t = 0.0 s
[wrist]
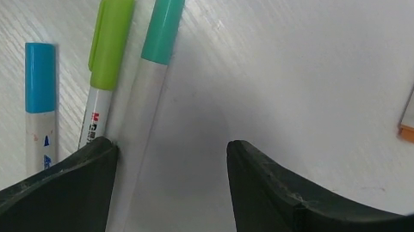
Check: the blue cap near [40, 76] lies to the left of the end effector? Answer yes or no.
yes
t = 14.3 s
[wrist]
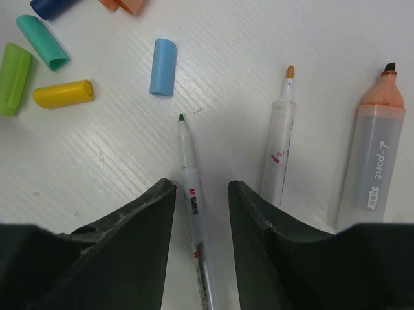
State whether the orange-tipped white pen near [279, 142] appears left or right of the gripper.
Right, judging by the image.
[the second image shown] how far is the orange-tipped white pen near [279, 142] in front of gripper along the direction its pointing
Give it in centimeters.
1.6 centimetres forward.
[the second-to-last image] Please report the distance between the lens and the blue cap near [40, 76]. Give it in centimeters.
It's about 14.6 centimetres away.
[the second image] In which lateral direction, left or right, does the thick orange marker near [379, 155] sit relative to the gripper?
I'd say right.
